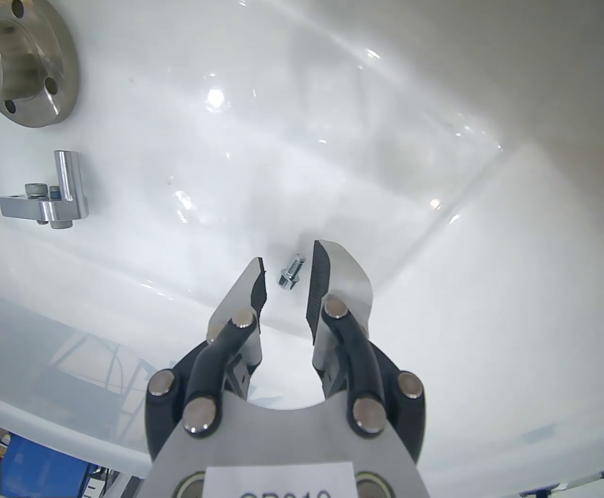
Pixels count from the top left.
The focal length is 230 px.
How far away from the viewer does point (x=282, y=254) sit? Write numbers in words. fifteen centimetres
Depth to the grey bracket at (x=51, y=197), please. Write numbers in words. twelve centimetres
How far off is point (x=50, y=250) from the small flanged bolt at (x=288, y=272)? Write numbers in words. eighteen centimetres
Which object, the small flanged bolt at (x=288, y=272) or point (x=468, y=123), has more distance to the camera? the small flanged bolt at (x=288, y=272)
